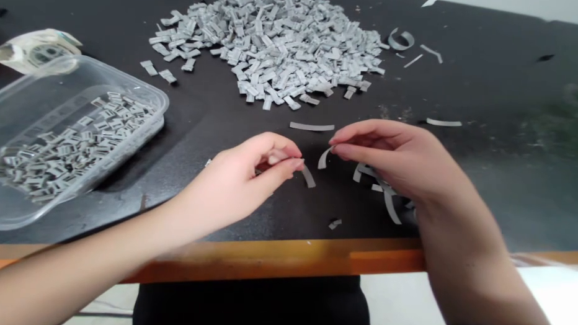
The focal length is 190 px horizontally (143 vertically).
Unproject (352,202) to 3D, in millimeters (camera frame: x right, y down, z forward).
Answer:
(99, 81, 337)

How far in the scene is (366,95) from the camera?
284 mm

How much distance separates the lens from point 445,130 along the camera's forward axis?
12.08 inches

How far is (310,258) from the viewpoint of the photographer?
234mm

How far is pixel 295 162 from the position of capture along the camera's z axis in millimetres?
178

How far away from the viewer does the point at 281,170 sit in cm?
16.5

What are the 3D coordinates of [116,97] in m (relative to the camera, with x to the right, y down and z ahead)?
(-0.195, -0.096, 0.190)

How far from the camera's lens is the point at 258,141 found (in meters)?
0.156

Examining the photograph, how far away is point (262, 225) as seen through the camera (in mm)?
311

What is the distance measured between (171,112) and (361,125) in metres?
0.215

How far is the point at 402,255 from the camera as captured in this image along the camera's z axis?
0.261m

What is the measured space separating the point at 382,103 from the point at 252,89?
19.2cm

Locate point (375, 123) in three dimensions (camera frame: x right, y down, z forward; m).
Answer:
(0.077, -0.048, 0.178)

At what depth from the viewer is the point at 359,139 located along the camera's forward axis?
0.214 meters
